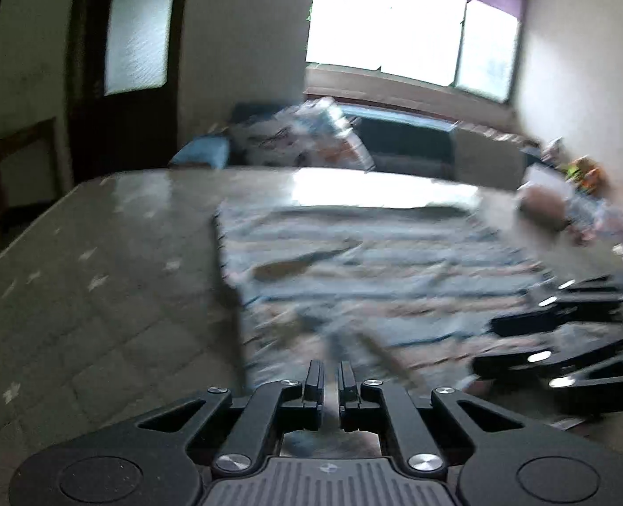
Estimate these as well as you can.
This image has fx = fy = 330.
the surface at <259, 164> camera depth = 1.49 meters.
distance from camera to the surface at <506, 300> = 0.31 meters.
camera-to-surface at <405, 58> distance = 2.34 meters.
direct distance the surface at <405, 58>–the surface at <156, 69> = 1.94 meters.
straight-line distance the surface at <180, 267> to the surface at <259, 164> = 1.25 meters.
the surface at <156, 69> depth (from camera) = 1.87 meters.
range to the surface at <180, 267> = 0.32 meters.
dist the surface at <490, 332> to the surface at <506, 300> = 0.08 meters.
